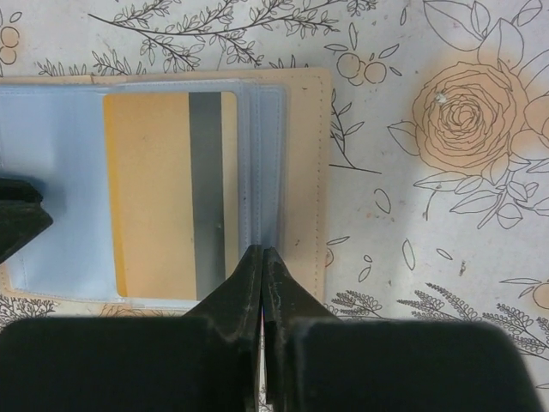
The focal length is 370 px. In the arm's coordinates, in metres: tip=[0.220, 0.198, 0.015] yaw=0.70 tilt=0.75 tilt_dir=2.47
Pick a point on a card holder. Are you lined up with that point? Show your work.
Card holder: at (43, 128)
Spot straight below the gripper: (268, 248)
Error right in the image ≈ -0.098 m
Error up in the image ≈ 0.053 m
Image right, in the arm's axes = (cos(yaw), sin(yaw)) = (cos(0.70), sin(0.70)) = (0.765, 0.644)
Image up, in the arm's axes = (-sin(yaw), cos(yaw)) = (-0.644, 0.765)
Move = error right · image right + error up · image up = -0.098 · (0.765, 0.644) + 0.053 · (-0.644, 0.765) = (-0.109, -0.023) m
Target = tip + move = (0.220, 0.198) + (-0.109, -0.023) = (0.111, 0.175) m
Distance to move = √((-0.109)² + (-0.023)²) = 0.111 m
Lined up (within 0.02 m)? 0.111 ≥ 0.02, so no
